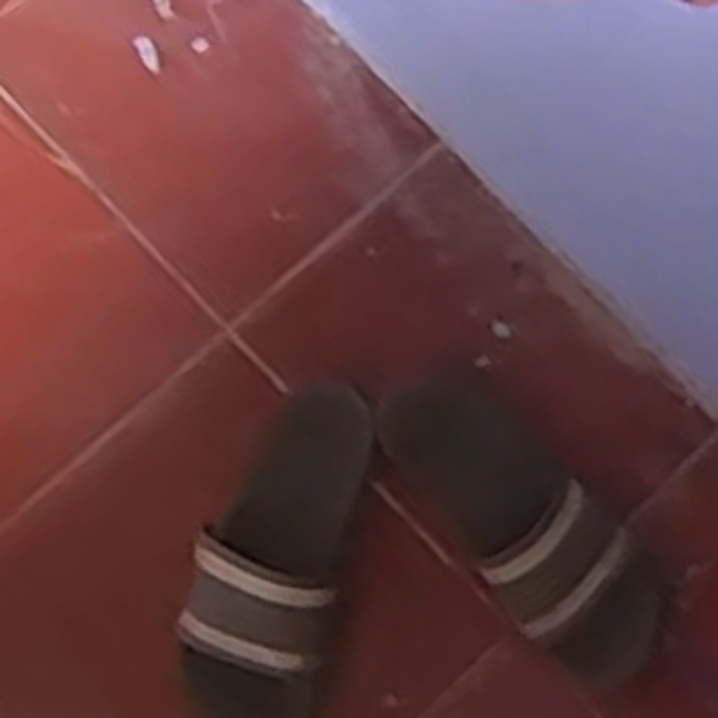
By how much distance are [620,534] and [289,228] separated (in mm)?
366

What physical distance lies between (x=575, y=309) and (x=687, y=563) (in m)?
0.22

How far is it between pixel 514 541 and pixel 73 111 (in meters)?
0.51

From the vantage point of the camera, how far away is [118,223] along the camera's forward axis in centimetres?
127.5

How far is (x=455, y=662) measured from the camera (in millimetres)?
1148

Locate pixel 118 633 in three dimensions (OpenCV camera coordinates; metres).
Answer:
(-0.184, 0.211, 1.181)

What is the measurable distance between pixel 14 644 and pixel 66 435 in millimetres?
185

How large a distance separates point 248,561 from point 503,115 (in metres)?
0.40

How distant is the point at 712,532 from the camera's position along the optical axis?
1.16 m

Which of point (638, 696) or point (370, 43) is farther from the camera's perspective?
point (370, 43)

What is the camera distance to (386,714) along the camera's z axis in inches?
45.30

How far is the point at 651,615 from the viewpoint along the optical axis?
113.2 cm

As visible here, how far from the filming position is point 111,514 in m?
1.19

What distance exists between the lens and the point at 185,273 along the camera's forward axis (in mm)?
1258

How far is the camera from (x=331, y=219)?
1.26 metres

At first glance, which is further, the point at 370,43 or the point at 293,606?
the point at 370,43

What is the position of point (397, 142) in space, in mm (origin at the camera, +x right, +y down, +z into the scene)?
(31, -173, 1239)

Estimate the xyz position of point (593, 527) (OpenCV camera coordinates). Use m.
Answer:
(0.176, 0.127, 1.146)

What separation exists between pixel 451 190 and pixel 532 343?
138 mm

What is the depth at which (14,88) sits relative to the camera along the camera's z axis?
128.3 cm
